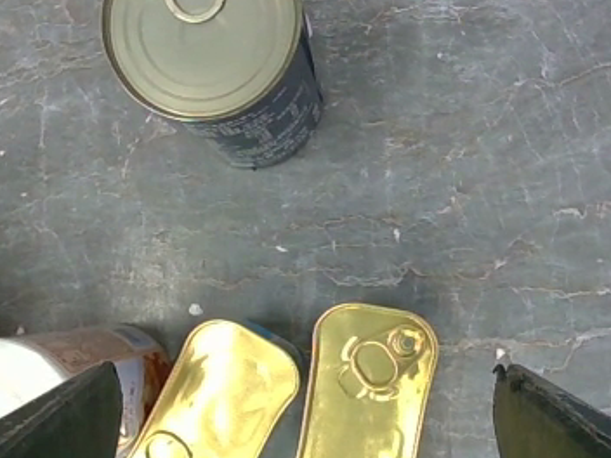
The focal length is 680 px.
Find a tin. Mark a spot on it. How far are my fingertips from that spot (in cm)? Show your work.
Where the fingertips would meet: at (303, 389), depth ≈ 14.9 cm
Tin: at (205, 28), depth ≈ 24.5 cm
Forward = object depth - fingertip depth = 24.5 - 14.9 = 9.6 cm
Right of the fingertips ≈ -3.7 cm
Down from the fingertips ≈ -12.0 cm
Distance = √(forward² + right² + down²) = √(9.6² + (-3.7)² + (-12.0)²) = 15.8 cm
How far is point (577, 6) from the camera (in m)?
0.332
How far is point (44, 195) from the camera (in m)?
0.361
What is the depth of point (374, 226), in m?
0.345
